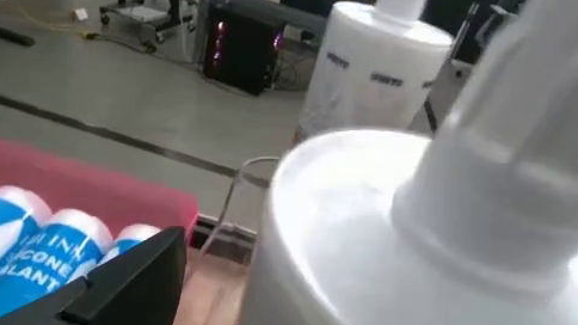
Input: Operator question: is the silicone tubes at column 11, row 258 on the right of the gripper? (yes/no)
Output: No.
Input: What's the approach-axis offset to the silicone tubes at column 11, row 258 from the fingertips? Report lengths in mm.
Output: 105
